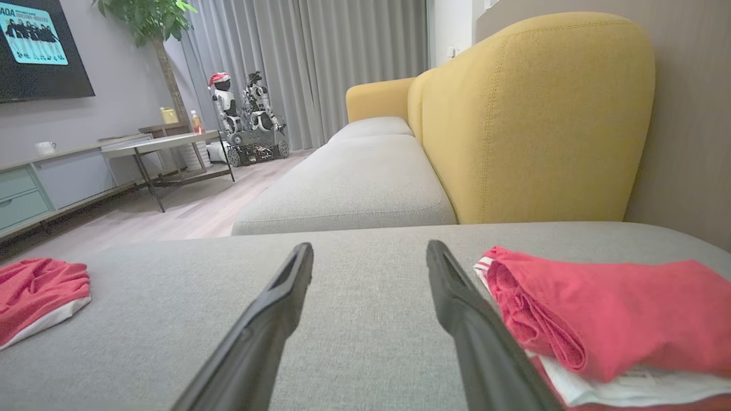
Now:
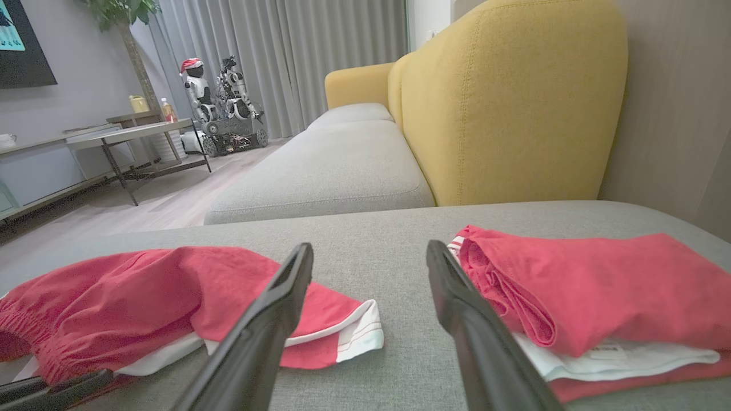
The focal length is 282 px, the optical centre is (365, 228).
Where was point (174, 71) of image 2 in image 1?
[203, 84]
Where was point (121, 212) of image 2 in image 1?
[148, 218]
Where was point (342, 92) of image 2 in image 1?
[362, 106]
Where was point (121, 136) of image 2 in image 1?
[152, 146]
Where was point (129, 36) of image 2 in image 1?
[163, 52]
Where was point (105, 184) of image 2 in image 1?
[134, 190]
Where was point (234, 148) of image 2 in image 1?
[257, 159]
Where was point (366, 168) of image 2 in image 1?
[389, 183]
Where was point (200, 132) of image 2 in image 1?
[225, 143]
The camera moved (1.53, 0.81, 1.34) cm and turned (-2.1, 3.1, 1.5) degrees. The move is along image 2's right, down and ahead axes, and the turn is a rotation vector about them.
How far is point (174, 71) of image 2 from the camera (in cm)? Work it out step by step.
Same point in image 1: (203, 84)
Lens distortion: small
Without the rotation = (203, 84) rotated by (2.1, -3.1, -1.5) degrees = (174, 70)
Parallax in y = 70 − 71 = -1 px, too small to triangulate
Depth by eye ≈ 333.3 cm
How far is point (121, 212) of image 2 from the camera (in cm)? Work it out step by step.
Same point in image 1: (148, 218)
Lens distortion: small
Without the rotation = (148, 218) rotated by (2.1, -3.1, -1.5) degrees = (122, 213)
Parallax in x = 122 − 121 = 1 px, too small to triangulate
Depth by eye ≈ 175.7 cm
